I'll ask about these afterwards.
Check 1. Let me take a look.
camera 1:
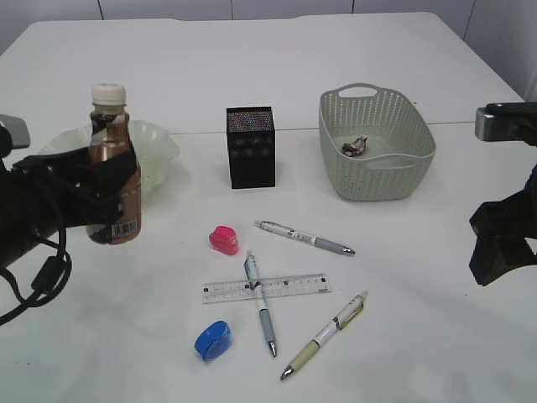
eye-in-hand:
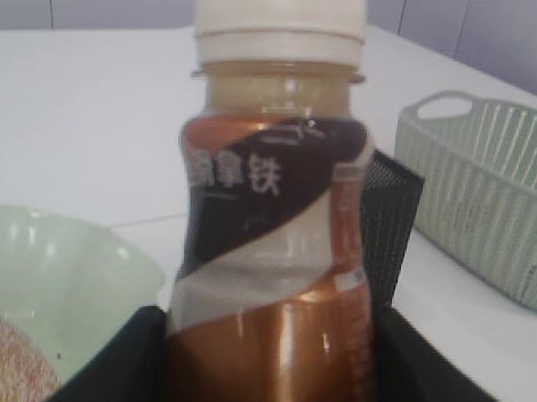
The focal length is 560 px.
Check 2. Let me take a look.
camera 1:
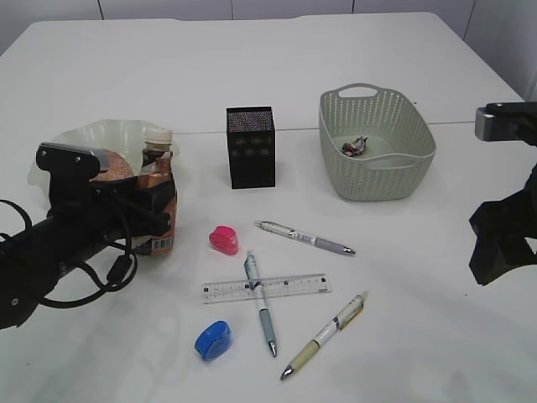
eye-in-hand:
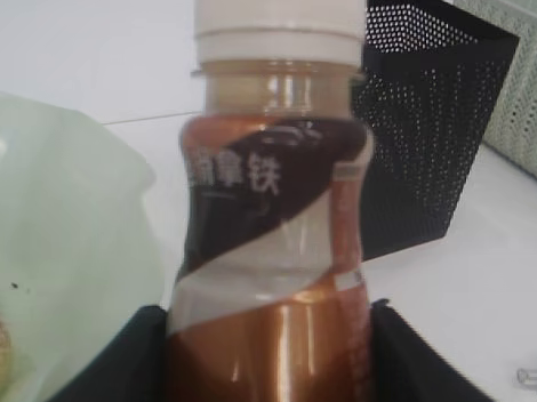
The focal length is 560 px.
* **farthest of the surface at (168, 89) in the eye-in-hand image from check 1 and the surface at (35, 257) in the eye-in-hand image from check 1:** the surface at (168, 89) in the eye-in-hand image from check 1
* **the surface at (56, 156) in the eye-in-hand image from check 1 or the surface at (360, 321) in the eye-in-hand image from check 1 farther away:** the surface at (56, 156) in the eye-in-hand image from check 1
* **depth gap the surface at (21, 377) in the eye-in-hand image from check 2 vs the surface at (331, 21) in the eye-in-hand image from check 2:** 10.7 cm
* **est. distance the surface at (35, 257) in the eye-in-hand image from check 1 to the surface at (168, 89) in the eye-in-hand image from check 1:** 42.4 cm
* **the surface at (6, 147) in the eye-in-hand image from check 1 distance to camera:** 53.9 cm
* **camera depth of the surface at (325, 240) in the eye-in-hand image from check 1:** 9.4 cm
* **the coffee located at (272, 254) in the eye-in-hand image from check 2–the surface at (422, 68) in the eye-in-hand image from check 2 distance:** 15.9 cm
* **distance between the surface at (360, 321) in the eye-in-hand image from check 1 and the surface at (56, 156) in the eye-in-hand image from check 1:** 49.1 cm
